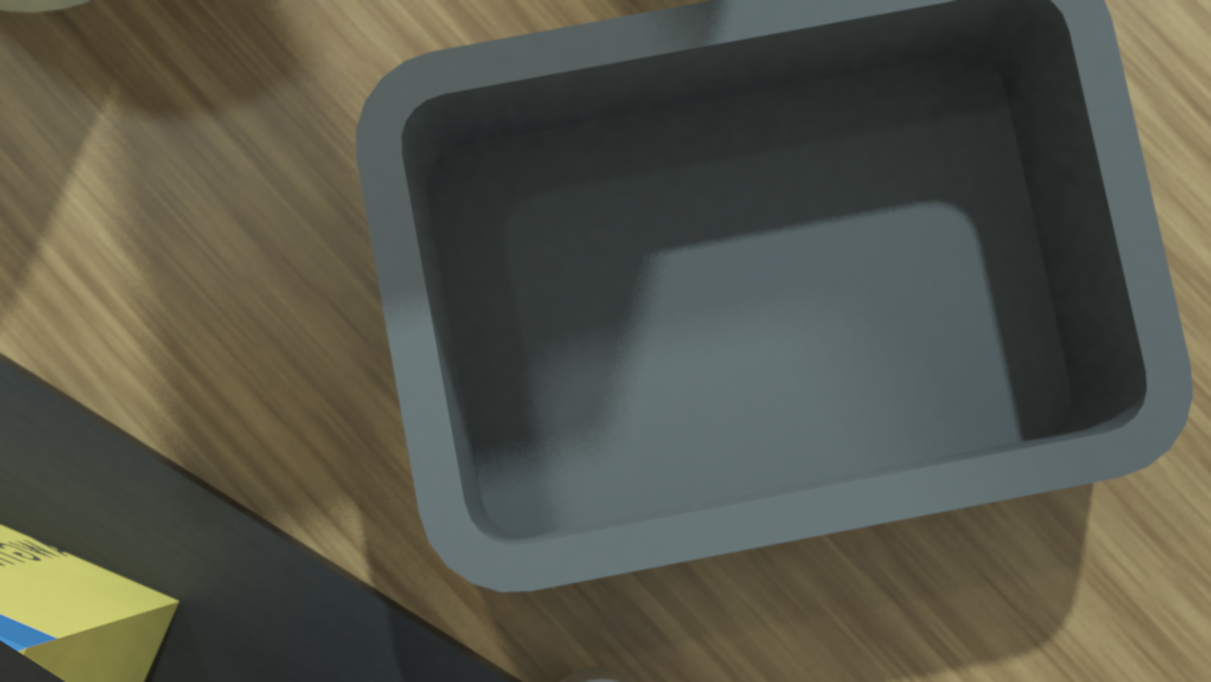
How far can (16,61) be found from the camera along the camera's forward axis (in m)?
0.26

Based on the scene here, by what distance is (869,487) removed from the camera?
219 mm

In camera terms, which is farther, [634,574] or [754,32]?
[634,574]

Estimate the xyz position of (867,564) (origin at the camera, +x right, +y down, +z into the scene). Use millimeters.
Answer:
(46, 40, 256)

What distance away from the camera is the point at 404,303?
221 mm

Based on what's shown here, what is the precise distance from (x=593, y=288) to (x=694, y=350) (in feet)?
0.07

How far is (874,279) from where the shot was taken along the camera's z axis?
0.844 feet

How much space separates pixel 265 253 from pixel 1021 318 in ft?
0.44

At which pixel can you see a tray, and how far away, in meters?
(764,276), 0.257 meters

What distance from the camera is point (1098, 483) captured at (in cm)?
25.8

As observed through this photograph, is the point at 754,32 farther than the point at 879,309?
No

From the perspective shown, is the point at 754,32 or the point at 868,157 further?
the point at 868,157

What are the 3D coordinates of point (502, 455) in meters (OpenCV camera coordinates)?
(-0.018, 0.020, 0.254)

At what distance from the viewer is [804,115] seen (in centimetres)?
26.0

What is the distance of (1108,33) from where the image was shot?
0.23 metres

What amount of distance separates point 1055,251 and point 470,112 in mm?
103

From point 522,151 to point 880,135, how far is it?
64 mm

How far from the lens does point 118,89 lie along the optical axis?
26.2 cm
